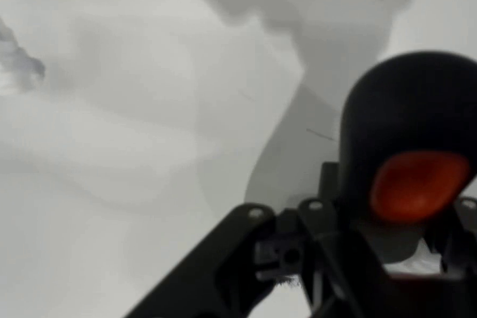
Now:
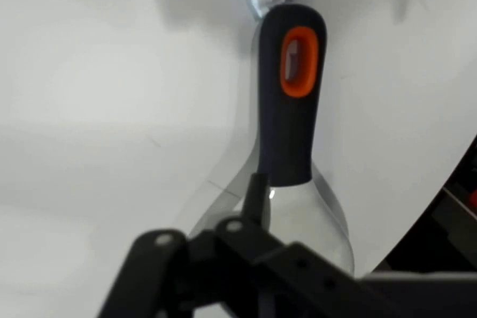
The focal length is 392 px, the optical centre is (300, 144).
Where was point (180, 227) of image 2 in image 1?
[279, 178]
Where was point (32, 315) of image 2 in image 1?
[159, 259]
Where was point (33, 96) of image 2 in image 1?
[116, 67]
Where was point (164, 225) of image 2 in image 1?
[263, 177]
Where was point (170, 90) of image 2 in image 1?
[251, 41]
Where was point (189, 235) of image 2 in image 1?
[288, 184]
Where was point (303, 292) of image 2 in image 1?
on the gripper
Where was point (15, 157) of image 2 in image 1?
[114, 129]
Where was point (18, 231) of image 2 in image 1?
[132, 193]
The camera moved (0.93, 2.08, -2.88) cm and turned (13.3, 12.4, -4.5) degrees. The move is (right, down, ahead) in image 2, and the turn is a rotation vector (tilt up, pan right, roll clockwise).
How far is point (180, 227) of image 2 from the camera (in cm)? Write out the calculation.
Match in image 1: (279, 178)
Lens distortion: small
Corrected for the turn = (279, 178) rotated by (-13.3, -12.4, 4.5) degrees = (181, 271)
Parallax in y = 271 − 227 = 44 px
Pixels from centre = 271 − 144 = 127 px
Depth = (focal length × move down − pixels from centre × move ahead) ÷ parallax = (392 × 2.08 − 127 × (-2.88)) ÷ 44 = (815.36 − (-365.76)) ÷ 44 = 1181.12 ÷ 44 = 26.8 cm
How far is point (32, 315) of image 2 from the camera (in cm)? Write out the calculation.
Match in image 1: (159, 259)
Lens distortion: small
Corrected for the turn = (159, 259) rotated by (-13.3, -12.4, 4.5) degrees = (15, 371)
Parallax in y = 371 − 315 = 56 px
Pixels from centre = 371 − 144 = 227 px
Depth = (focal length × move down − pixels from centre × move ahead) ÷ parallax = (392 × 2.08 − 227 × (-2.88)) ÷ 56 = (815.36 − (-653.76)) ÷ 56 = 1469.12 ÷ 56 = 26.2 cm
